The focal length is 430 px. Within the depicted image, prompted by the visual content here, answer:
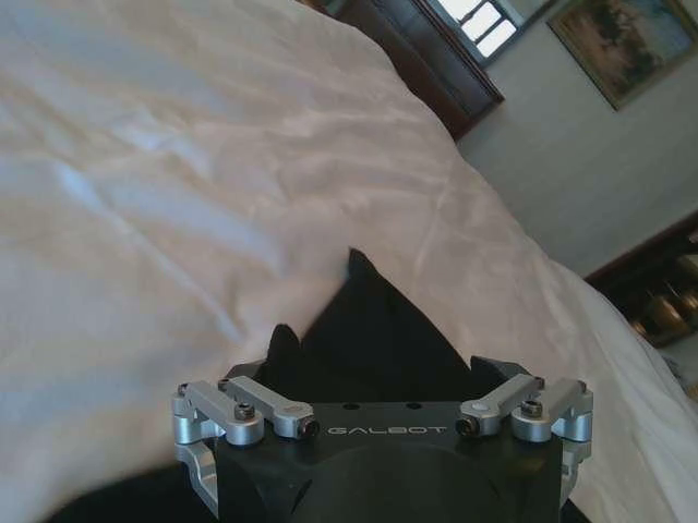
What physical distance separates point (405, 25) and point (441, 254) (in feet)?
8.656

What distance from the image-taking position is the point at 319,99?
1.893 feet

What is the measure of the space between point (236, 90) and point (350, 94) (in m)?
0.373

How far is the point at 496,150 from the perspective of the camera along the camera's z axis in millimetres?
3284

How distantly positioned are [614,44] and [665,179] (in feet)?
3.352

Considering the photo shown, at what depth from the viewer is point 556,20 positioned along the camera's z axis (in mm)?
2875

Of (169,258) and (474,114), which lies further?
(474,114)

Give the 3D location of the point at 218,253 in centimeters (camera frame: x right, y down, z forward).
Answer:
(-7.8, -0.8, 25.3)

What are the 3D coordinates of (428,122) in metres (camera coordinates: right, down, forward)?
(0.204, -0.390, 1.157)

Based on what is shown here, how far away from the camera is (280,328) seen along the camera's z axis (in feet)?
0.796

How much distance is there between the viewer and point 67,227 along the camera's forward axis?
0.192m

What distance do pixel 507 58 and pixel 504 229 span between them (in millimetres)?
2503

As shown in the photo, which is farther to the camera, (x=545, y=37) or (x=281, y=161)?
(x=545, y=37)

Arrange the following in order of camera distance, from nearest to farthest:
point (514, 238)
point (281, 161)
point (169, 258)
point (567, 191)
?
point (169, 258), point (281, 161), point (514, 238), point (567, 191)

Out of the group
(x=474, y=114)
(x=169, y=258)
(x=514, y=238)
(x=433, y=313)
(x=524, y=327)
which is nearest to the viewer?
(x=169, y=258)

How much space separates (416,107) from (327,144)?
0.811m

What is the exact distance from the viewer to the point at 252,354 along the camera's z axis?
0.754 ft

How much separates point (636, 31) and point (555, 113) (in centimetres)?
65.5

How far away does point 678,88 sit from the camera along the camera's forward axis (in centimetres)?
286.5

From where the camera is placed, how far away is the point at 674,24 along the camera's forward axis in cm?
274.4

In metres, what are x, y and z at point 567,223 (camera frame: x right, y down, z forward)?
(1.685, -0.339, 3.356)

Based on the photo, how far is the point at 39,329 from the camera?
0.530ft

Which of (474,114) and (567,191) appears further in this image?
(567,191)
